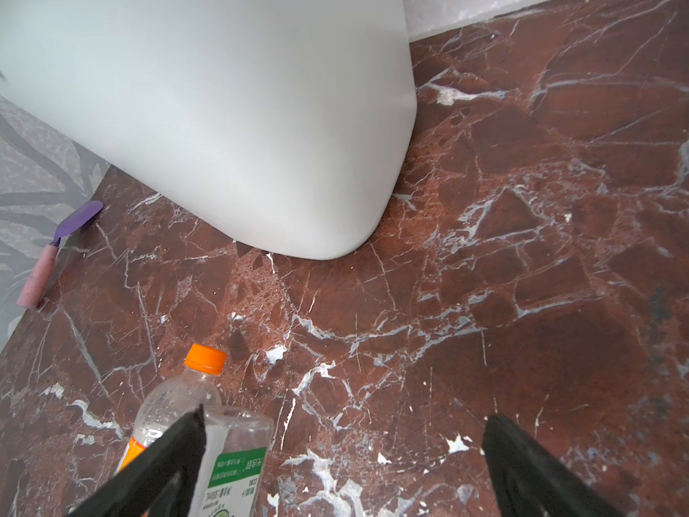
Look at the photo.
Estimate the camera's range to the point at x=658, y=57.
~0.232 m

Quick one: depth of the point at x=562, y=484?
~0.064 m

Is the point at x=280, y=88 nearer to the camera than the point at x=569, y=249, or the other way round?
The point at x=280, y=88

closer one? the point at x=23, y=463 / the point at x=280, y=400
The point at x=280, y=400

